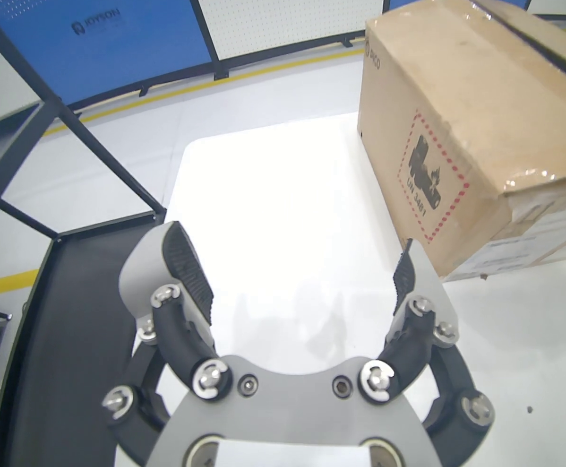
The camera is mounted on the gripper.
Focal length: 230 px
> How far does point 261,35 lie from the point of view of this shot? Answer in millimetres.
That's 1754 mm.
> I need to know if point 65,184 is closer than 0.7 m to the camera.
nope
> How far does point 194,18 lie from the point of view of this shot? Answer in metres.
Approximately 1.581 m.
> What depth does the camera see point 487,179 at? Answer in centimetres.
That's 12.8 cm.
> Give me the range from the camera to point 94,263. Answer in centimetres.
The camera is 62.0 cm from point 94,263.
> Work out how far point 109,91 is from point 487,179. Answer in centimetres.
About 271.9 cm, straight-line.
